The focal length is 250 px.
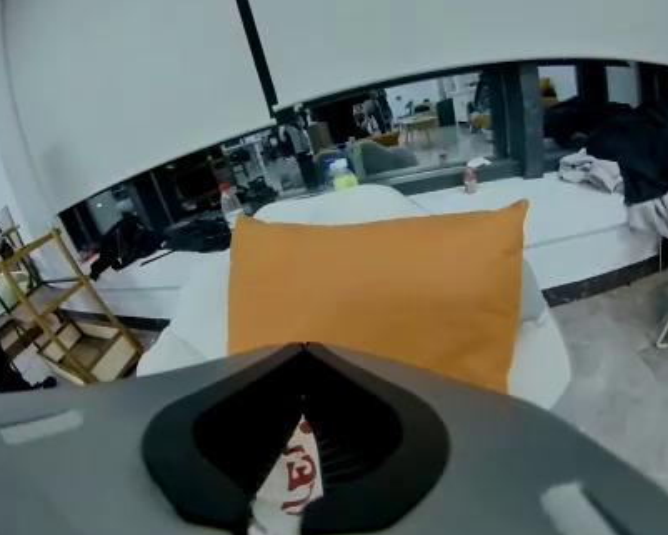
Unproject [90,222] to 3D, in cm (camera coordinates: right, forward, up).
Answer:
(-171.5, 130.5, 26.2)

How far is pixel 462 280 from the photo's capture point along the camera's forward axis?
29.9 centimetres

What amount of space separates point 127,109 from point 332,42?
836mm

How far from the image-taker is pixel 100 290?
1.055 m

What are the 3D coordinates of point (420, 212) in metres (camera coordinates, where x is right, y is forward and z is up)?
(0.173, 0.482, 0.106)

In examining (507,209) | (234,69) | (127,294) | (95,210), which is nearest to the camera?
(507,209)

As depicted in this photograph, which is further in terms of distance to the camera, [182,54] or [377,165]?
[377,165]

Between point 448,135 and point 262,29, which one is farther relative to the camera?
point 448,135

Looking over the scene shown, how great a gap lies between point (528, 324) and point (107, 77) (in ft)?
4.995

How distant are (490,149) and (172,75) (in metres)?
1.260

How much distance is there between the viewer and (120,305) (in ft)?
3.583

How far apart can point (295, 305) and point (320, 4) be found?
80.3cm

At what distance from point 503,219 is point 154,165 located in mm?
1128

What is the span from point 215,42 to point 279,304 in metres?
0.824

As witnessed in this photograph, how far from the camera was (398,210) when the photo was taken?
0.481 meters

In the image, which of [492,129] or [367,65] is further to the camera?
[492,129]

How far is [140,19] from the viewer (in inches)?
19.02

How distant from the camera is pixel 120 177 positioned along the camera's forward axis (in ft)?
2.818

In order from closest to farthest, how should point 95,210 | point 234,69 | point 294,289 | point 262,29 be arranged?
point 294,289
point 262,29
point 234,69
point 95,210

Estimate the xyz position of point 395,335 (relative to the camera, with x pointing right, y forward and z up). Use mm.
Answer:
(81, 332, -91)

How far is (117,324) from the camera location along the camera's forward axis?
2.786ft

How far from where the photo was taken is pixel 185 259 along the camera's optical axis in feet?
2.989

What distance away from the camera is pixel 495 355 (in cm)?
29.1
